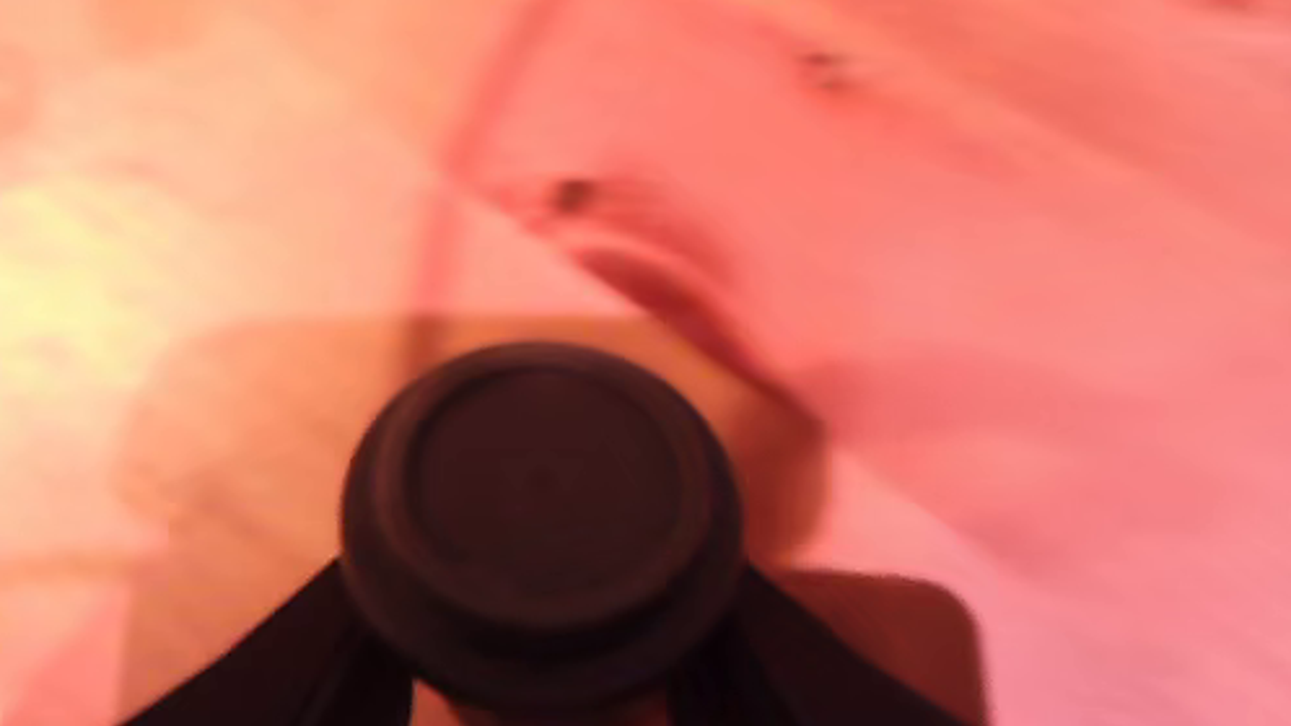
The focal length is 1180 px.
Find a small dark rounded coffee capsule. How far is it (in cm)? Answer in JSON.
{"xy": [543, 514], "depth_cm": 8.5}
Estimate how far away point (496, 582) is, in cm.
8.2
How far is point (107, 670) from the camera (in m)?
0.15
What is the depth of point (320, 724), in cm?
8.9
